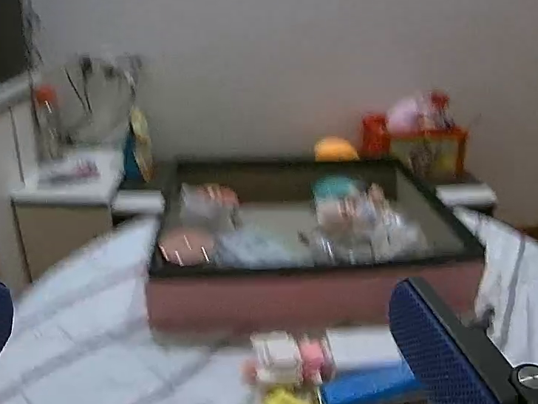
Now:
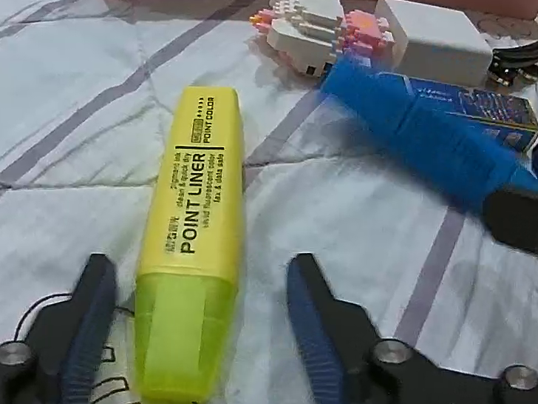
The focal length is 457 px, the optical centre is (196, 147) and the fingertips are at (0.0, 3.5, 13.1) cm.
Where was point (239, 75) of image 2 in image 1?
[226, 392]
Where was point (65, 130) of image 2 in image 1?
out of view
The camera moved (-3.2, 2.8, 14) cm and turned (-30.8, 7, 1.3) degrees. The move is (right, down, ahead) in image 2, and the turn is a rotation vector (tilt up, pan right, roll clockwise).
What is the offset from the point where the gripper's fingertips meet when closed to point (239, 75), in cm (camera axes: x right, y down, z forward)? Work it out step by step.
Match in image 1: (226, 392)
Lens distortion: too large to triangulate
Depth by eye ≈ 17.8 cm
Right of the camera = (x - centre x) · depth / focal length = (239 - 196) · 17.8 / 457 = 1.7 cm
Down from the camera = (y - centre y) · depth / focal length = (75 - 147) · 17.8 / 457 = -2.8 cm
From the fingertips = (right, down, depth) - fingertips = (1.7, -2.8, 17.8) - (0.0, 3.5, 13.1) = (1.7, -6.3, 4.7) cm
Would closing now pinch that exact spot? no
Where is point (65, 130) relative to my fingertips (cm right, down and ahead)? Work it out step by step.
Match in image 1: out of view, so can't triangulate
Depth by eye ≈ 15.5 cm
Right of the camera ≈ -4.6 cm
Down from the camera ≈ -0.6 cm
From the fingertips = (right, down, depth) - fingertips = (-4.6, -0.6, 15.5) - (0.0, 3.5, 13.1) = (-4.6, -4.1, 2.4) cm
Would closing now pinch that exact spot? no
